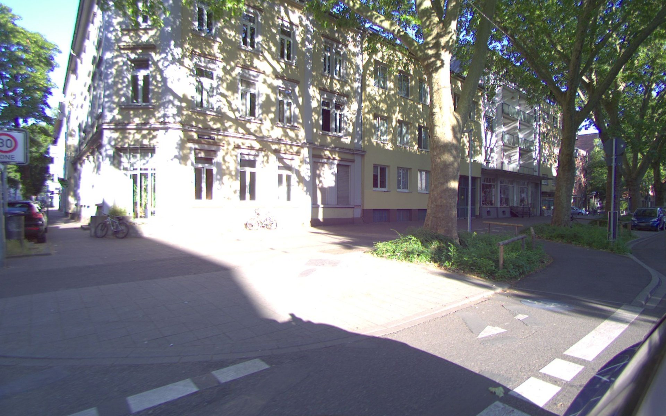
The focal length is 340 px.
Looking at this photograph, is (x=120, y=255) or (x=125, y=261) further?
(x=120, y=255)

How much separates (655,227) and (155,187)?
31.6 meters

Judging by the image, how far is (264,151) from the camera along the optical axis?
18400 mm

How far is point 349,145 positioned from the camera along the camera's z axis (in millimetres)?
22362

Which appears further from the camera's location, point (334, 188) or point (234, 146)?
point (334, 188)

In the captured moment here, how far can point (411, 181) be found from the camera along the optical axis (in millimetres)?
26639

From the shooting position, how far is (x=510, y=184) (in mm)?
39020

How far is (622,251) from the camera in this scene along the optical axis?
10.6 metres

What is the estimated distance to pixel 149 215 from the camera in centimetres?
1542

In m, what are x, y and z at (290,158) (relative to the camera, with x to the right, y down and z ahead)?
(-2.18, -2.50, 19.74)

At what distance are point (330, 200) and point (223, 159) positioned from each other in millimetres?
7179

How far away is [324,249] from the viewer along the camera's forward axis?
442 inches

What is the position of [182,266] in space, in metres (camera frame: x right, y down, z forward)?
(-3.42, 1.40, 8.05)

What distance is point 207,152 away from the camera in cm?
1666

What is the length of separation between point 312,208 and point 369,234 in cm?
542

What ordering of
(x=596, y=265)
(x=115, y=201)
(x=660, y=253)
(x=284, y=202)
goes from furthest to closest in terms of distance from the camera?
(x=284, y=202) → (x=115, y=201) → (x=660, y=253) → (x=596, y=265)

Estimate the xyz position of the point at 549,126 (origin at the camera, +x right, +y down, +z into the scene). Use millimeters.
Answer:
(29496, -10047, 46035)

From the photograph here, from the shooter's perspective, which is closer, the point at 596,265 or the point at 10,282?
the point at 10,282

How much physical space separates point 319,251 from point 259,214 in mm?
8251

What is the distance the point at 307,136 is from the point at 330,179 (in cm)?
302

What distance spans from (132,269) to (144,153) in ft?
32.3

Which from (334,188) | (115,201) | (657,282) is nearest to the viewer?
(657,282)

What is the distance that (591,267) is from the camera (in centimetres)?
819
